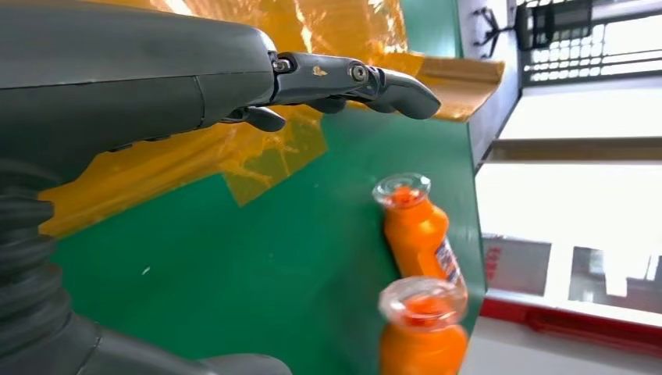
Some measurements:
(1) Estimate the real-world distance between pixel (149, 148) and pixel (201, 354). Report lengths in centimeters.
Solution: 12.4 centimeters
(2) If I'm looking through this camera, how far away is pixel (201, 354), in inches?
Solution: 7.9 inches
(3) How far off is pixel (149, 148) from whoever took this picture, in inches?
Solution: 6.9 inches
